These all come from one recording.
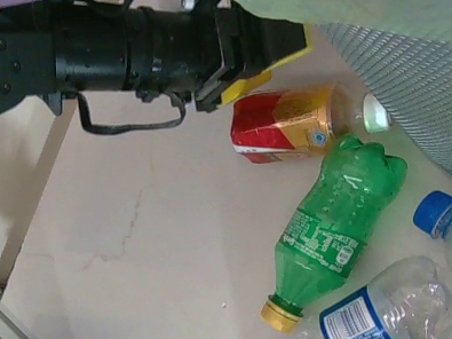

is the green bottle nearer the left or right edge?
right
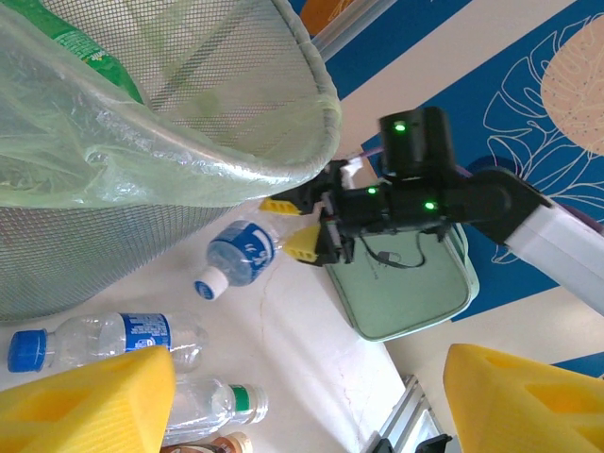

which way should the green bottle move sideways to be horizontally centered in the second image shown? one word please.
right
